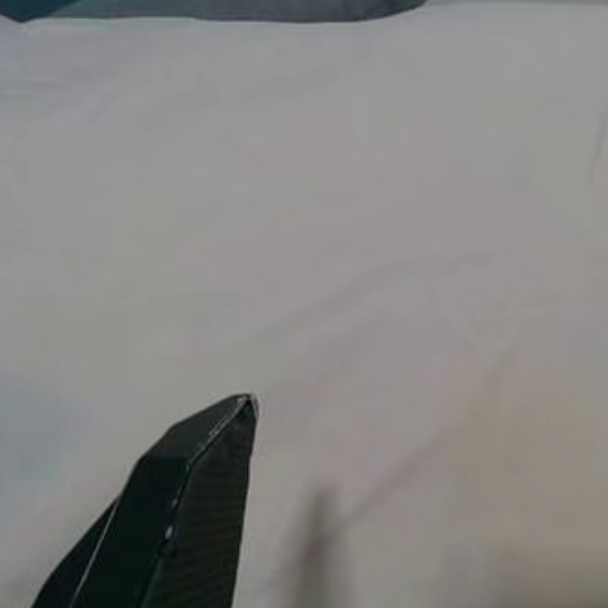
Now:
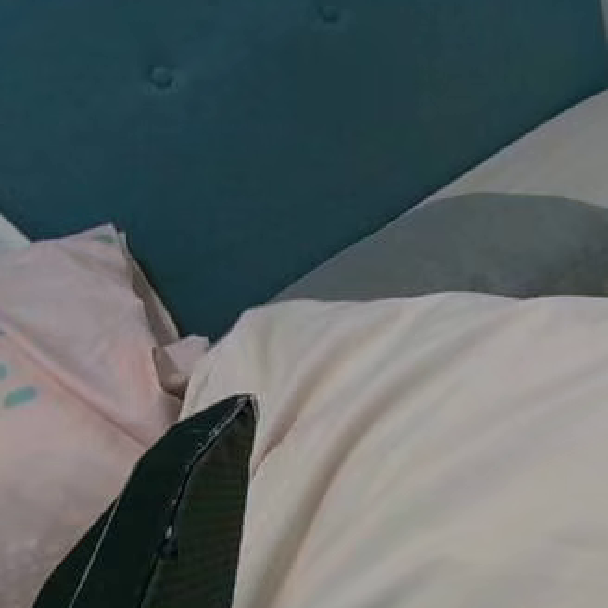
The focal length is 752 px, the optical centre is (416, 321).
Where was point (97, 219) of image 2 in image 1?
out of view
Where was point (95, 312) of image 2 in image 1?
out of view
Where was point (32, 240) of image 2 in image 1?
out of view
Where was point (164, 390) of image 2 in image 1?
out of view
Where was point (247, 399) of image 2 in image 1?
on the gripper
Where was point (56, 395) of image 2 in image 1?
out of view
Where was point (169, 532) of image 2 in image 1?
on the gripper
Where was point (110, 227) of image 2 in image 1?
out of view
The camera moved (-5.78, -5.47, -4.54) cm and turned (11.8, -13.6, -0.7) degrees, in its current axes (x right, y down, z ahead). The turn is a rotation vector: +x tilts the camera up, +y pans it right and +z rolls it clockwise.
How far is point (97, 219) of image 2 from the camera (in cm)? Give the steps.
In image 1: out of view, so can't triangulate
Depth by eye ~ 79.8 cm
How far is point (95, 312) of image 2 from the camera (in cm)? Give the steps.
In image 1: out of view, so can't triangulate
Depth by eye ~ 64.4 cm
